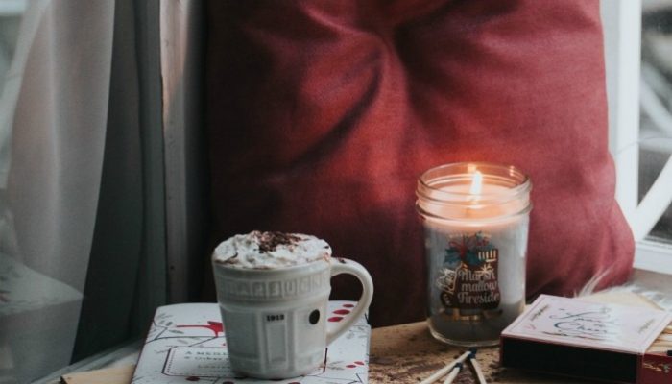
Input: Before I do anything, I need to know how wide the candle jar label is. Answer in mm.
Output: Roughly 40 mm.
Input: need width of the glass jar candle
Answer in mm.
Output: My estimate is 68 mm.
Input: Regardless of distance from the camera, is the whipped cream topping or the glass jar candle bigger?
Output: bigger is the glass jar candle
